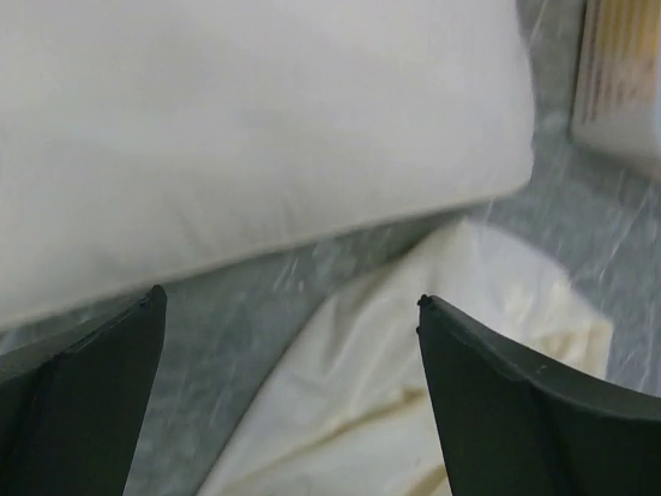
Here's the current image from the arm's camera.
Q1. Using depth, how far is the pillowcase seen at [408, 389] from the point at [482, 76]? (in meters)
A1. I get 0.233 m.

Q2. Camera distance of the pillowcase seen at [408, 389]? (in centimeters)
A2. I'd say 36.4 cm.

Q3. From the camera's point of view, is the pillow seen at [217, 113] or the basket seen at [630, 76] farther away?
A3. It would be the basket.

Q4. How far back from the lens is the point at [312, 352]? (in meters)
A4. 0.339 m.

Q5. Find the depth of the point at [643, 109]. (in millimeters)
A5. Approximately 432 mm.

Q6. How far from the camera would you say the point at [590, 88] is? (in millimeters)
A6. The camera is 504 mm from the point at [590, 88].

